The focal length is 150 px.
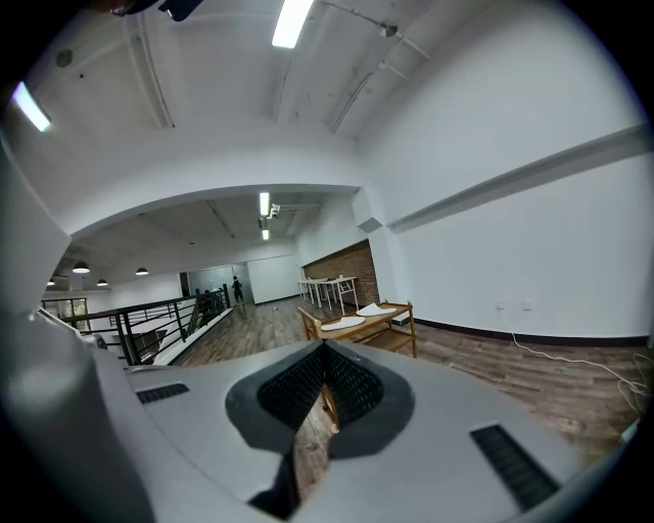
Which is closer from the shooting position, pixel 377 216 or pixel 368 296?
pixel 377 216

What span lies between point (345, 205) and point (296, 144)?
1.517m

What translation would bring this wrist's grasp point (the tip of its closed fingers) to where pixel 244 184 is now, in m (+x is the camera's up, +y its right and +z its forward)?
(0.991, -0.906, 1.432)

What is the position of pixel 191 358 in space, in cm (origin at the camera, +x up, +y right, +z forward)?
(-152.2, -219.2, 184.8)

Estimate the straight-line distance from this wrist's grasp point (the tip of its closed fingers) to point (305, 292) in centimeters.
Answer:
611.0

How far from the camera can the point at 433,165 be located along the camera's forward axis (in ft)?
4.070

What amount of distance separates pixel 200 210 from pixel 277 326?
12.525ft

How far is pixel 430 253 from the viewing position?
1.657 metres

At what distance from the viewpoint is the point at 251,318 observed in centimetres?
429.5

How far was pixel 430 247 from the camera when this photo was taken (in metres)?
1.640

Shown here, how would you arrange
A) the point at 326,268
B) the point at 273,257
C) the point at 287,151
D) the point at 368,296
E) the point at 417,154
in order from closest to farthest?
the point at 417,154 < the point at 287,151 < the point at 368,296 < the point at 326,268 < the point at 273,257

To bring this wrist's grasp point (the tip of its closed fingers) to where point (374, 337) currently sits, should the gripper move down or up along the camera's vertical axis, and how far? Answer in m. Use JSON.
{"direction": "down", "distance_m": 0.503}

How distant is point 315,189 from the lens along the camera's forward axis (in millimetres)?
2000

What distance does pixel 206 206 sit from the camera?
3480 mm

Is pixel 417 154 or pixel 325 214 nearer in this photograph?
pixel 417 154

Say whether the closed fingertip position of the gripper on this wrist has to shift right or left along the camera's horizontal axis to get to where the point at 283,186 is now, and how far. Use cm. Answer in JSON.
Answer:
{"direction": "left", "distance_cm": 50.3}

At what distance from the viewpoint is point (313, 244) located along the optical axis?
514.5 centimetres

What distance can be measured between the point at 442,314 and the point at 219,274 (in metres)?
6.693

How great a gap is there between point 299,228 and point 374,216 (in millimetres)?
4588

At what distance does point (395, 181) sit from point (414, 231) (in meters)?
0.689

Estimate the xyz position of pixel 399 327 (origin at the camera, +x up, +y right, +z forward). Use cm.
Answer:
(-88.3, 107.1, 200.9)

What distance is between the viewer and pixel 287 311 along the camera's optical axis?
454.2cm

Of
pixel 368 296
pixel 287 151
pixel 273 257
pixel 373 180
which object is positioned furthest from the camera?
pixel 273 257

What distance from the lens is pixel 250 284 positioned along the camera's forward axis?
5.784 meters

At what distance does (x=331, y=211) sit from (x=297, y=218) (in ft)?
6.689

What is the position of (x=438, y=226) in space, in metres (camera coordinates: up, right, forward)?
(0.452, 1.299, 1.492)

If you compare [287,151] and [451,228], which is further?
[287,151]
